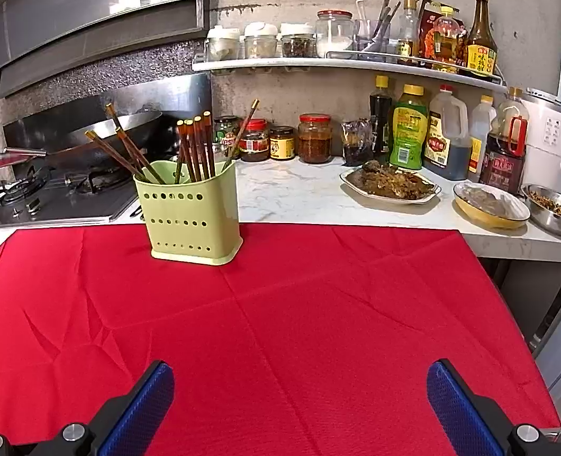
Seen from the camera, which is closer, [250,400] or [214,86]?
[250,400]

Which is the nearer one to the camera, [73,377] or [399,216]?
[73,377]

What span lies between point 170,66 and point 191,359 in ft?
2.800

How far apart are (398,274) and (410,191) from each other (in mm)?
270

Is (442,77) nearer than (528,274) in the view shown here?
Yes

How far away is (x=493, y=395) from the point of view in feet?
0.837

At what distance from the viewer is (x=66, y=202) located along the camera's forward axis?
72.9cm

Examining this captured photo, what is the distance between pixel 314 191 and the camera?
719 mm

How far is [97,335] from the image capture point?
0.350 m

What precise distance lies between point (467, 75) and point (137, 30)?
2.989 feet

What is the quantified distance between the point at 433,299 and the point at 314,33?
2.224 ft

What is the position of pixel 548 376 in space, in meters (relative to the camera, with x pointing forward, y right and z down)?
(0.702, 0.863, 0.443)

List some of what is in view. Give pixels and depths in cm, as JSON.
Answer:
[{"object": "red tablecloth", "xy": [295, 336], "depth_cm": 35.1}, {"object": "counter", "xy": [295, 193], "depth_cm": 70.9}, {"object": "pale green perforated utensil holder", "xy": [192, 216], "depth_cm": 44.4}]

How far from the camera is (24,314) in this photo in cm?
37.7

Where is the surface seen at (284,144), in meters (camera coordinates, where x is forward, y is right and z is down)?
(0.889, 0.009, -0.232)

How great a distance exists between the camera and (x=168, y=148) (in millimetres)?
977

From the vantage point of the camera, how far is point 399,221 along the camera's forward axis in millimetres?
591

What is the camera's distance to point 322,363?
0.316 m
